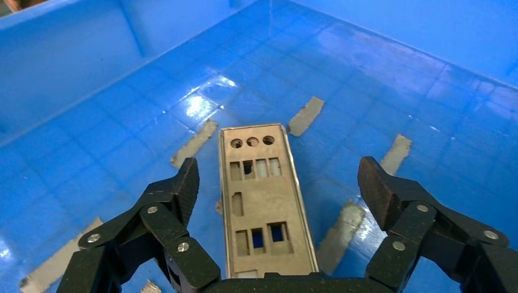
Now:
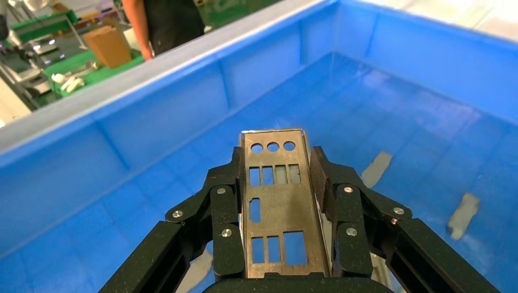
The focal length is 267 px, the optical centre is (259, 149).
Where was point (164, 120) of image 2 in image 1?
[48, 69]
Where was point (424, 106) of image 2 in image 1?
[362, 49]
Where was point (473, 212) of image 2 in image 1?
[404, 154]
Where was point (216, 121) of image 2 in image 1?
[127, 73]
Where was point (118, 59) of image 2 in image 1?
hidden
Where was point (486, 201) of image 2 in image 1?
[418, 141]
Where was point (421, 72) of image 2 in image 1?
[360, 13]
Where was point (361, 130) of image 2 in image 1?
[293, 76]
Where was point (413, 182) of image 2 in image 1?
[345, 127]
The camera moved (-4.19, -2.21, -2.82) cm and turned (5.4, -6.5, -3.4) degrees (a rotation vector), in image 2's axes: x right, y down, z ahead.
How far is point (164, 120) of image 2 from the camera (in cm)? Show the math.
Match in image 1: (48, 69)
Lens distortion: small
Corrected for the turn = (48, 69) rotated by (-5.4, 6.5, 3.4) degrees = (101, 90)
Disparity in x = 101 − 164 = -63 px
Pixels from centre = 101 − 259 = -158 px
Depth = (focal length × move right − pixels from centre × move ahead) / disparity = (267 × (-4.19) − (-158) × (-2.82)) / (-63) = (-1118.73 − 445.56) / (-63) = -1564.29 / (-63) = 24.8 cm
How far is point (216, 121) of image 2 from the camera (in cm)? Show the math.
Match in image 1: (127, 73)
Lens distortion: small
Corrected for the turn = (127, 73) rotated by (-5.4, 6.5, 3.4) degrees = (169, 96)
Disparity in x = 169 − 216 = -47 px
Pixels from centre = 169 − 259 = -90 px
Depth = (focal length × move right − pixels from centre × move ahead) / disparity = (267 × (-4.19) − (-90) × (-2.82)) / (-47) = (-1118.73 − 253.8) / (-47) = -1372.53 / (-47) = 29.2 cm
